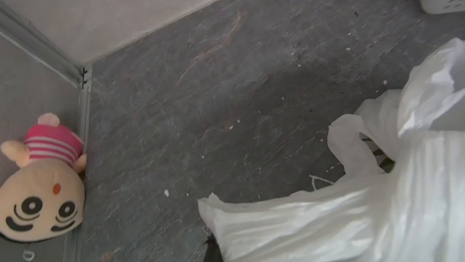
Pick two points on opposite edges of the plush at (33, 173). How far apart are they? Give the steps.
Real size ≈ 16.8 cm
Endpoints: (30, 241), (36, 124)
Apparent size = √((36 - 30)² + (241 - 124)²) = 117 px
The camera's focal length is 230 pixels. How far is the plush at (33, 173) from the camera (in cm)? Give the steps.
Depth = focal length · real size / apparent size = 230 · 16.8 / 117 = 33.0 cm
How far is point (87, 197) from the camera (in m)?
0.382
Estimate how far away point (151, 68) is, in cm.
46.0
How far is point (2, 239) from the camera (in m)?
0.321
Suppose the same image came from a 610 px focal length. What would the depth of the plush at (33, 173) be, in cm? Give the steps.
Depth = focal length · real size / apparent size = 610 · 16.8 / 117 = 87.6 cm
